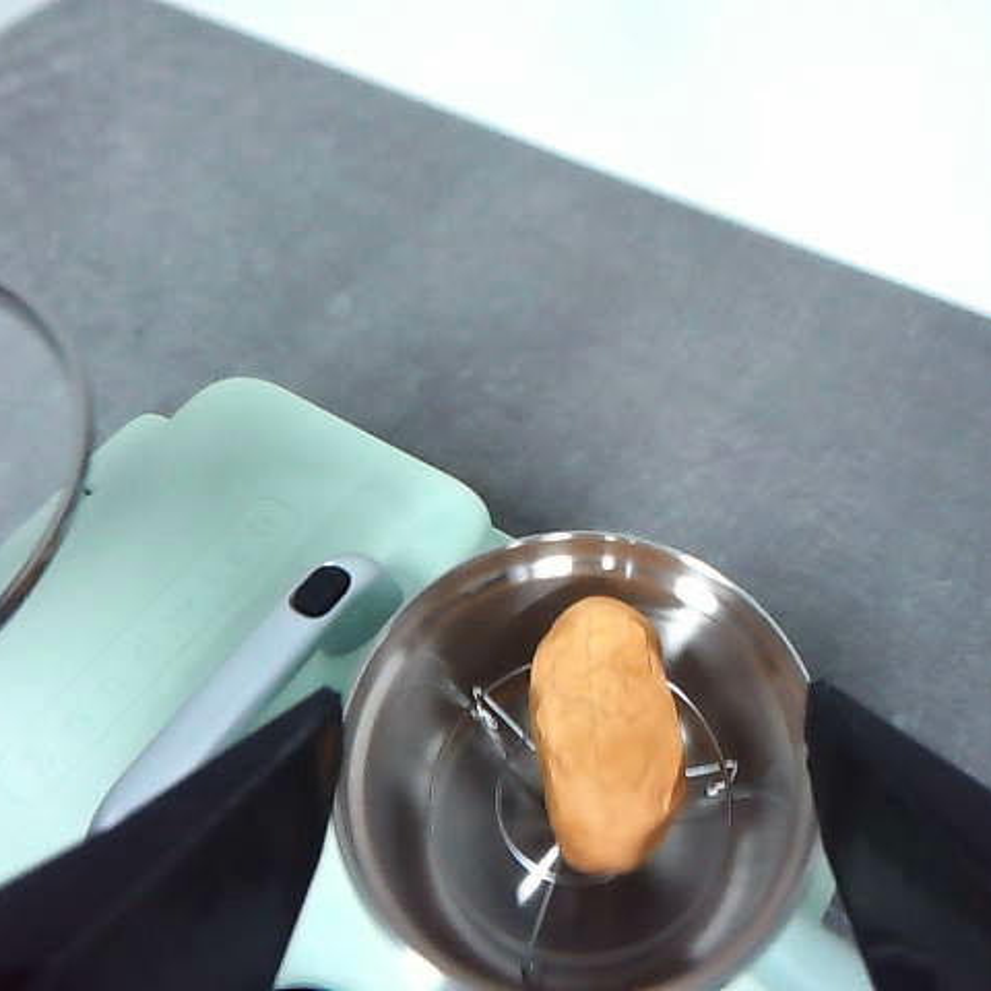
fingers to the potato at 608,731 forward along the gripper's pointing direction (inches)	6
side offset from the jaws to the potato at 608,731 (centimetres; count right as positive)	+1
